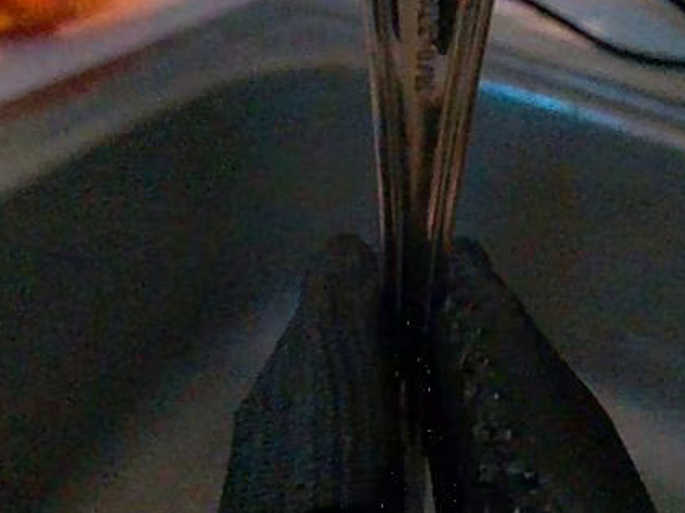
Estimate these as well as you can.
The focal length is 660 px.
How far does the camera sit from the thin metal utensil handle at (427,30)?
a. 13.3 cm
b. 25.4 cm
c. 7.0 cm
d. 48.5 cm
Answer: c
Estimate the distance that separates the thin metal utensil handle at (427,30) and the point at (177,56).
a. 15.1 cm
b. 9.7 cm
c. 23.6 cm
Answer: c
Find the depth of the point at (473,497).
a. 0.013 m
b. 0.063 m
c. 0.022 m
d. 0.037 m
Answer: b
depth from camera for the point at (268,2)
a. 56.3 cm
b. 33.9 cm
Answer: b
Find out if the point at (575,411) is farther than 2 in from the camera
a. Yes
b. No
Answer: a
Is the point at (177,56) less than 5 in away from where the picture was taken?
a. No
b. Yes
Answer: a
